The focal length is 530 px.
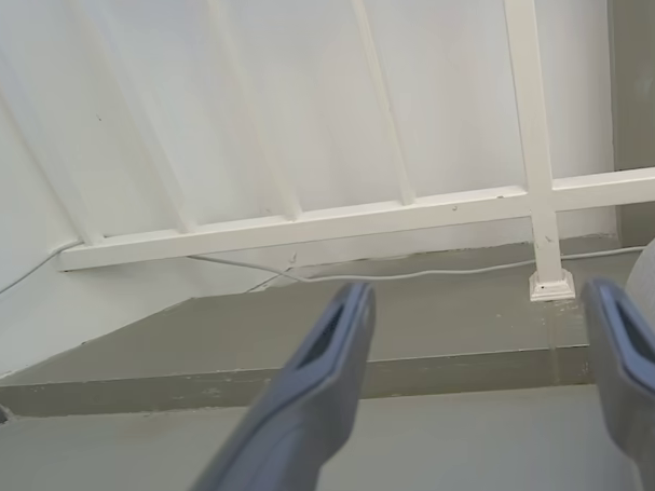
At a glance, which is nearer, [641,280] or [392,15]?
[641,280]

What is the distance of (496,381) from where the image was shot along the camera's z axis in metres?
0.745

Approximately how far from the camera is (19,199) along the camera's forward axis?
3.358 ft

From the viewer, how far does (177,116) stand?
111.0 cm

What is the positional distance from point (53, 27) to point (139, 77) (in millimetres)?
149

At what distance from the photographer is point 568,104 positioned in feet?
2.962

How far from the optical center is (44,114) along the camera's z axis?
999 mm

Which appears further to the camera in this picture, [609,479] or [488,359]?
[488,359]

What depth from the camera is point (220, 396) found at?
0.930 meters

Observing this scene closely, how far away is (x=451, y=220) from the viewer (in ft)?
2.615

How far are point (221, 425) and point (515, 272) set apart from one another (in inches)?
21.49

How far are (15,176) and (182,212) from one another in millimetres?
284

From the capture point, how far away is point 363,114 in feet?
3.373

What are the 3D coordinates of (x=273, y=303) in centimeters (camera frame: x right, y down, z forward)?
(-9.8, 11.3, 107.4)

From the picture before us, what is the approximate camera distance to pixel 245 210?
3.895 ft

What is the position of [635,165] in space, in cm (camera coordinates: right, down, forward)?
(53.1, -14.2, 83.7)

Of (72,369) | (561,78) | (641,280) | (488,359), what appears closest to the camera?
(641,280)

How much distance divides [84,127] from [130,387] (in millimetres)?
453

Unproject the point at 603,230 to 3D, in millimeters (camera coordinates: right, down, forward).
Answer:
(535, -30, 951)

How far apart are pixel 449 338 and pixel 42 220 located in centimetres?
73.5

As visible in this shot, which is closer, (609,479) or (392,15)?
(609,479)

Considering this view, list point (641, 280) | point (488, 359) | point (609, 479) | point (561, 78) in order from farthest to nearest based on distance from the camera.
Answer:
point (561, 78), point (488, 359), point (609, 479), point (641, 280)

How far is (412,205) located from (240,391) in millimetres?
411
